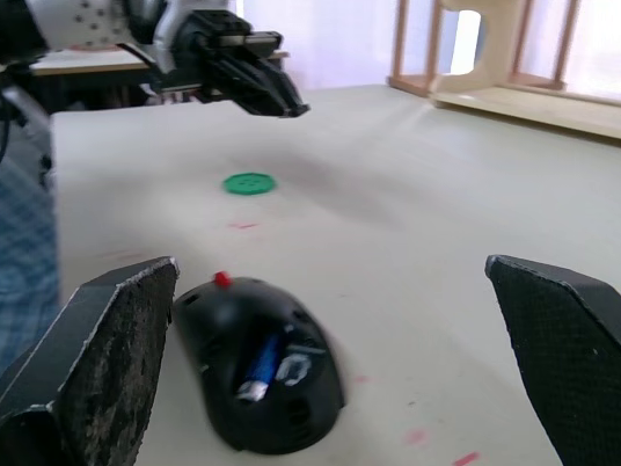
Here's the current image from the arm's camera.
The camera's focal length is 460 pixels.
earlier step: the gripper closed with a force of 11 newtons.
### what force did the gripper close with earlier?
it closed with a force of 11 newtons.

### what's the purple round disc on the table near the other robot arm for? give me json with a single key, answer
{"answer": "the round disc on the table is green, not purple, and i can't tell what it's for"}

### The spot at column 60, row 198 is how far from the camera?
I'd estimate 0.393 meters.

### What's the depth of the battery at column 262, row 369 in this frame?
0.189 meters.

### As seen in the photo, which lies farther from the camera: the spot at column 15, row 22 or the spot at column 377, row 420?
The spot at column 15, row 22 is deeper.

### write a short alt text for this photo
a robot gripper's view of a black mouse-shaped object on a pale tabletop, with another robot arm in the background.

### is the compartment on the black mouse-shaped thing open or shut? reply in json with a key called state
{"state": "open"}

